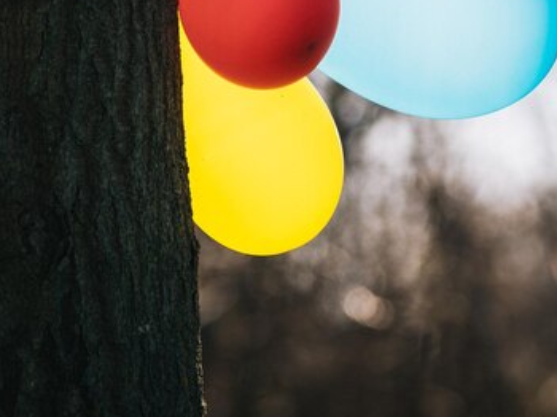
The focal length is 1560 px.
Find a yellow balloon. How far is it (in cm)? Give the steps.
Location: (258, 159)
Edges: (180, 27), (303, 244)
Size in the image = sqrt((303 - 180)^2 + (244 - 27)^2) = 249 px
Actual size: about 21.8 cm
Distance = focal length * actual size / size in the image = 1560 * 21.8 / 249 = 136.6 cm
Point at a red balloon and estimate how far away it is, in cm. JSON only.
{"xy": [258, 5], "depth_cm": 120.3}
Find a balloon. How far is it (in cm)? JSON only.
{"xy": [428, 0], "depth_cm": 131.7}
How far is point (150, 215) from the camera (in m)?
1.20
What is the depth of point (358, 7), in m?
1.33
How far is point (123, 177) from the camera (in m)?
1.18
